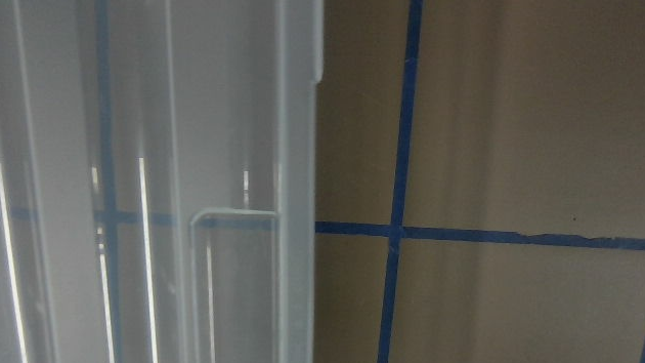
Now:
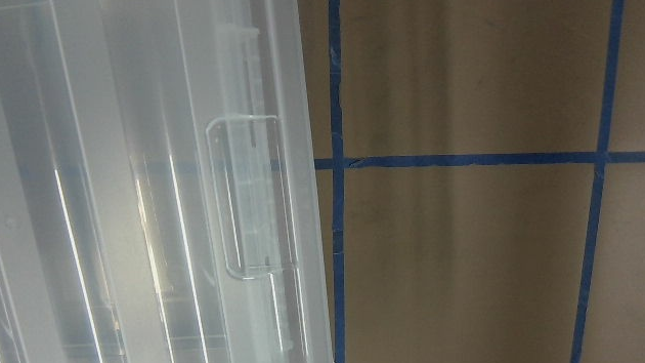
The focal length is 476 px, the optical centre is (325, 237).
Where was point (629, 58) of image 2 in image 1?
[422, 130]
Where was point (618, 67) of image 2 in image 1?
[411, 138]
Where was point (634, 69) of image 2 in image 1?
[428, 141]
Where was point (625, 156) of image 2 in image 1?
[421, 232]
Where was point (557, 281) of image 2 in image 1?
[352, 357]
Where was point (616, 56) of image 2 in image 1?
[409, 127]
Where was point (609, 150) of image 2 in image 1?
[404, 224]
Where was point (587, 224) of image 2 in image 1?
[382, 299]
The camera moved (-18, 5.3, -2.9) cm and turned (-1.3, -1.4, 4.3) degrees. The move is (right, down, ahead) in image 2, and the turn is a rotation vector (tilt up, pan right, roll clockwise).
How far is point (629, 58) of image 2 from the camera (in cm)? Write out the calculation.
Match in image 1: (422, 130)
Lens distortion: small
Without the rotation = (422, 130) rotated by (1.3, 1.4, -4.3) degrees = (426, 111)
Shift in x = 426 - 629 = -203 px
Pixels from centre = 426 - 325 = 101 px
Depth = (focal length × move right - pixels from centre × move ahead) / shift = (476 × (-18) - 101 × (-2.9)) / (-203) = (-8568 - (-292.9)) / (-203) = -8275.1 / (-203) = 40.8 cm
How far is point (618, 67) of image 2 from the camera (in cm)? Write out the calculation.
Match in image 1: (411, 138)
Lens distortion: small
Without the rotation = (411, 138) rotated by (1.3, 1.4, -4.3) degrees = (415, 120)
Shift in x = 415 - 618 = -203 px
Pixels from centre = 415 - 325 = 90 px
Depth = (focal length × move right - pixels from centre × move ahead) / shift = (476 × (-18) - 90 × (-2.9)) / (-203) = (-8568 - (-261)) / (-203) = -8307 / (-203) = 40.9 cm
